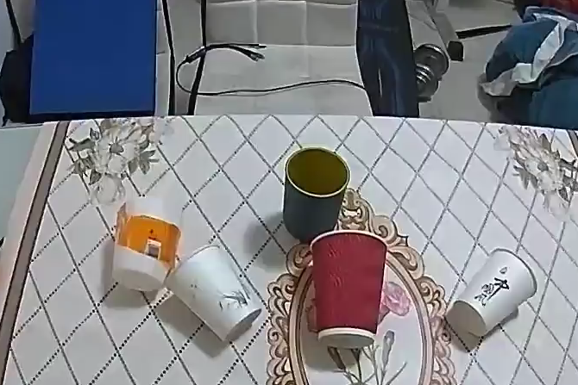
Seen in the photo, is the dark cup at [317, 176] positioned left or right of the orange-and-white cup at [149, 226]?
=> Right.
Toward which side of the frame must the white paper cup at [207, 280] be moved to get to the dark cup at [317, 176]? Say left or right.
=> Right.
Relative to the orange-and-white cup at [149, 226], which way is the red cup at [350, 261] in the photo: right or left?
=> Right.
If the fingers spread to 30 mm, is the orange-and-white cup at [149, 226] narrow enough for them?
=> No.
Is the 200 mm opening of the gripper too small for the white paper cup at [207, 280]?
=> No.
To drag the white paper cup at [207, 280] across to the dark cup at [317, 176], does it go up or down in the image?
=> Up.
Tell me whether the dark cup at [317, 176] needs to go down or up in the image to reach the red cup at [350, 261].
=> Down.
